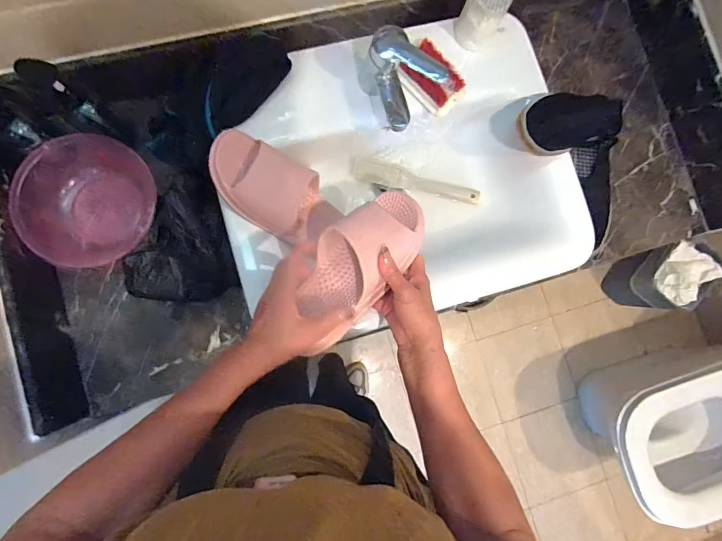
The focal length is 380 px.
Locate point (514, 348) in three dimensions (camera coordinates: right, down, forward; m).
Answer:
(0.488, 0.249, 1.199)

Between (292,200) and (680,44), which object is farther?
(680,44)

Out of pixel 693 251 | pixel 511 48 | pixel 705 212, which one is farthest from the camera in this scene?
pixel 693 251

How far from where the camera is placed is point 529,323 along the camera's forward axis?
1219mm

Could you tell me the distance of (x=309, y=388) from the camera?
40.17 inches

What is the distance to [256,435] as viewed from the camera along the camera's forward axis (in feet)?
1.262

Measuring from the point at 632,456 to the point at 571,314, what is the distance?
0.479 metres

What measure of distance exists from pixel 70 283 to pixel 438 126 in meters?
0.619

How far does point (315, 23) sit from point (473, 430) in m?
0.569

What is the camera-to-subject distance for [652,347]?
115.0cm

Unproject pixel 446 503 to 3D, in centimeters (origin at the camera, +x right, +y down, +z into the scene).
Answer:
(8.4, 22.9, 37.0)

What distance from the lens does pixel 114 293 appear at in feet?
1.876

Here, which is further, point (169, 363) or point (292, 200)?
point (169, 363)

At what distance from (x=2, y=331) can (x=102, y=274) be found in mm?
136

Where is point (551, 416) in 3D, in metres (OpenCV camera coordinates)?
(0.591, 0.453, 1.174)

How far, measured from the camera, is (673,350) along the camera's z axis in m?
1.130

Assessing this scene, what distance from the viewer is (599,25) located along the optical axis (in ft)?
2.187

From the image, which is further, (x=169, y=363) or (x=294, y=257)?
(x=169, y=363)

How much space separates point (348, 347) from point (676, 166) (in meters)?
0.865

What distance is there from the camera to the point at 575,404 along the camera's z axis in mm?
1156

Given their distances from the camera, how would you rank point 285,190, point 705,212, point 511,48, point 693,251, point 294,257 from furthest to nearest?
1. point 693,251
2. point 705,212
3. point 511,48
4. point 285,190
5. point 294,257

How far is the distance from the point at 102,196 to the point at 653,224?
2.982 ft

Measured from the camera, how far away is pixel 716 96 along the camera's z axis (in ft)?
1.946
